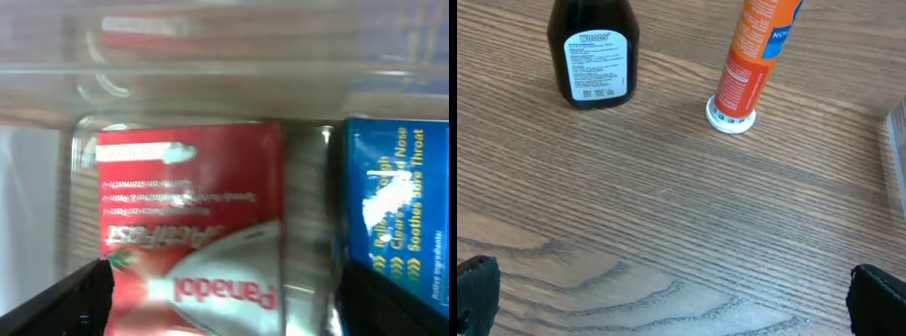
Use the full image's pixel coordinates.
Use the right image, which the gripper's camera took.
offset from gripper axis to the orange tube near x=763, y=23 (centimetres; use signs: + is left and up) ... (-4.5, +4.9)
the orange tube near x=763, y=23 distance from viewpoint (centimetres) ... 18.0
